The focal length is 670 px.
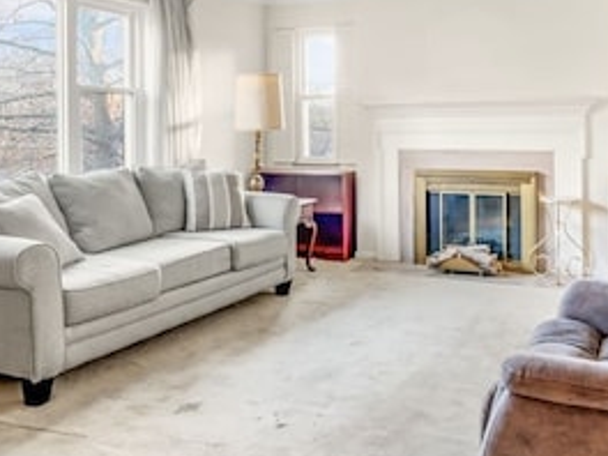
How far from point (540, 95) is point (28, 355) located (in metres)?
3.77

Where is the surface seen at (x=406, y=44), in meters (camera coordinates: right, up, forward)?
(0.86, 1.53, 5.35)

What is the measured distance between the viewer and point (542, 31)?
15.7ft

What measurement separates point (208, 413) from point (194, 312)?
1.07 metres

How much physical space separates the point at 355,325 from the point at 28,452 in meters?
1.85

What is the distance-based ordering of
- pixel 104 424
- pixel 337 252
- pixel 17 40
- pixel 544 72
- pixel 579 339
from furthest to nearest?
pixel 337 252
pixel 544 72
pixel 17 40
pixel 104 424
pixel 579 339

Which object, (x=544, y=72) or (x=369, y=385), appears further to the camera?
(x=544, y=72)

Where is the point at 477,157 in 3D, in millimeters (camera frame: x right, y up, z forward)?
(1389, 563, 5149)

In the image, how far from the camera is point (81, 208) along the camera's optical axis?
3874 mm

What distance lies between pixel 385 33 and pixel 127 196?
8.53ft

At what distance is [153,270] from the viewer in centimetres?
345

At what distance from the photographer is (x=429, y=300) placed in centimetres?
438

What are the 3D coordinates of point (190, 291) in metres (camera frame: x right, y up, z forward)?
(-0.60, -0.32, 3.78)

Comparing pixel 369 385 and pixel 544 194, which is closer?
pixel 369 385

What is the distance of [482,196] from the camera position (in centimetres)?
518

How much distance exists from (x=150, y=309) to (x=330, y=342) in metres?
0.93

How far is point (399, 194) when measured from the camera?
5532mm

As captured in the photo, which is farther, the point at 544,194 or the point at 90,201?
the point at 544,194

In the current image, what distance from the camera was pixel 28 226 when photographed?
328 cm

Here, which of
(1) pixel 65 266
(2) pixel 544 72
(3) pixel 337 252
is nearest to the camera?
(1) pixel 65 266

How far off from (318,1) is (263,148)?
1.42 meters

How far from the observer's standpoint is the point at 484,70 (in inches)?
199

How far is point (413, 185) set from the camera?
5467mm
